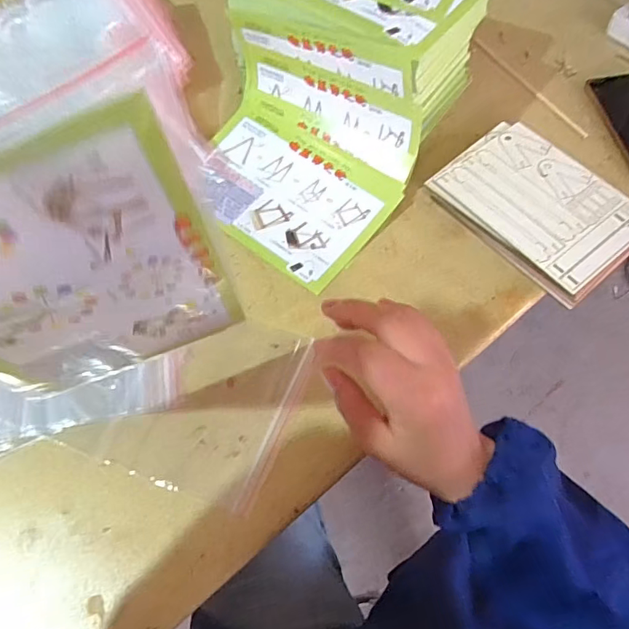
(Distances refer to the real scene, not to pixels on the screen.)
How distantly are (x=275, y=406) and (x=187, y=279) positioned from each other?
155 mm

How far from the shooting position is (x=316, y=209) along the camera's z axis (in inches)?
19.95

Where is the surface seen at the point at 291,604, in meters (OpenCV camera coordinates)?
(-0.024, 0.298, 0.484)

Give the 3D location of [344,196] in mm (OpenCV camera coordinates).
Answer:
(31, -118, 508)

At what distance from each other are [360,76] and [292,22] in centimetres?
8.0

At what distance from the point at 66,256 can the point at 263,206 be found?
295 millimetres

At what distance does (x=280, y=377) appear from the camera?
425mm

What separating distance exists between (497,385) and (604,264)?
795mm

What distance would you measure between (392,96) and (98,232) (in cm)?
33.2

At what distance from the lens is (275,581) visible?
0.501 meters

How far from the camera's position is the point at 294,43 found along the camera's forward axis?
0.498m

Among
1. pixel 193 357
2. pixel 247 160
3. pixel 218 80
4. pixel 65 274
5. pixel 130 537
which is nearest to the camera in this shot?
pixel 65 274

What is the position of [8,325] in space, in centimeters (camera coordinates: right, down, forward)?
(-15.2, 0.7, 26.4)

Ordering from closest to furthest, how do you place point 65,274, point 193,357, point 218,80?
point 65,274, point 193,357, point 218,80

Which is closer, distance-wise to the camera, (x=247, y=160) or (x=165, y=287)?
(x=165, y=287)

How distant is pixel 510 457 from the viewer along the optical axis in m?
0.305

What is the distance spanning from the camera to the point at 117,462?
39.8 cm

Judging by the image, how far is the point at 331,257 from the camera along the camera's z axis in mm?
481

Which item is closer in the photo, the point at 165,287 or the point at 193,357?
the point at 165,287

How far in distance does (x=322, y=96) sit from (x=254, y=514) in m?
0.407

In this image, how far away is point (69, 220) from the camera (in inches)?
8.73

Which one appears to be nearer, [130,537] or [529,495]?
[529,495]

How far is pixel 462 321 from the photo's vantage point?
43.9 centimetres
